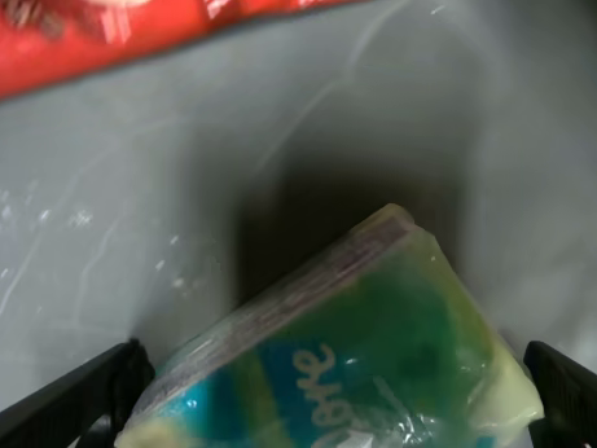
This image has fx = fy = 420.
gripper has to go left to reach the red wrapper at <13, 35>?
yes
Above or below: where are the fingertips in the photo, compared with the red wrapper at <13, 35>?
below
